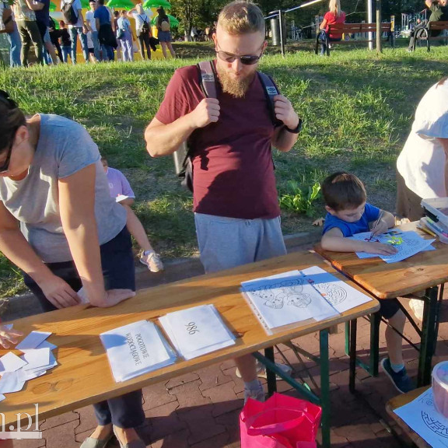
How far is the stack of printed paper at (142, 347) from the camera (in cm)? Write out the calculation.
Endpoints: (111, 371), (173, 349)
True size: about 22.2 cm
Size in the image = sqrt((173 - 111)^2 + (371 - 349)^2) = 66 px
Focal length: about 460 px
Distance from the camera = focal length * true size / size in the image = 460 * 22.2 / 66 = 154.7 cm
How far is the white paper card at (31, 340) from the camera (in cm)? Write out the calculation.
Endpoints: (15, 347), (51, 333)
True size: about 13.7 cm
Size in the image = sqrt((51 - 15)^2 + (347 - 333)^2) = 39 px
Distance from the camera = focal length * true size / size in the image = 460 * 13.7 / 39 = 161.6 cm
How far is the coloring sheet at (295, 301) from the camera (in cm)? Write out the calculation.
Endpoints: (241, 283), (338, 313)
True size: about 40.1 cm
Size in the image = sqrt((338 - 241)^2 + (313 - 283)^2) = 102 px
Distance from the camera = focal length * true size / size in the image = 460 * 40.1 / 102 = 180.8 cm
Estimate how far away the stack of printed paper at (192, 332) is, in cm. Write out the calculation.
Endpoints: (170, 341), (225, 323)
True size: about 20.5 cm
Size in the image = sqrt((225 - 170)^2 + (341 - 323)^2) = 58 px
Distance from the camera = focal length * true size / size in the image = 460 * 20.5 / 58 = 162.6 cm
